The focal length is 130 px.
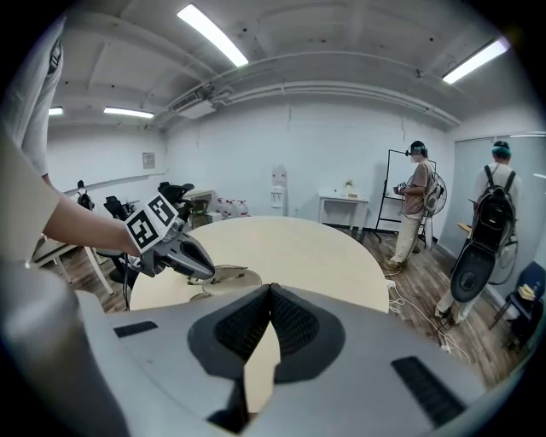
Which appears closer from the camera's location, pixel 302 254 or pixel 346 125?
pixel 302 254

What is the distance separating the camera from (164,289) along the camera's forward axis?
0.312 m

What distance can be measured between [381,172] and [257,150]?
2.636m

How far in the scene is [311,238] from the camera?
67.0 centimetres

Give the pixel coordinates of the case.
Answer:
(224, 279)

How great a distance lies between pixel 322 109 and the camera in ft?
6.498

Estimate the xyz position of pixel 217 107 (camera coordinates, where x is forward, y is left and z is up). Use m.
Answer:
(2.508, 1.420, 2.882)

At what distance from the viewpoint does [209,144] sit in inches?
113.85

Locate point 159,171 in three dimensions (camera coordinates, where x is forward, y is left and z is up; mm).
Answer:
(3377, 3814, 1694)

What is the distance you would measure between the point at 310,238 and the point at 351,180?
227.7 centimetres

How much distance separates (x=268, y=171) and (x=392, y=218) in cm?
282.3

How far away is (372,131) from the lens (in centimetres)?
182.8

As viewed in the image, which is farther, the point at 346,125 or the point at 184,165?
the point at 184,165

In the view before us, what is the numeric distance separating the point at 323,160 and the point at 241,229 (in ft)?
7.579

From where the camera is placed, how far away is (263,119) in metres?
2.361

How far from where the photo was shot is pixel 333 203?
2.542m

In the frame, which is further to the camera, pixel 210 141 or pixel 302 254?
pixel 210 141

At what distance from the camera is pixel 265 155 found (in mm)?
2607
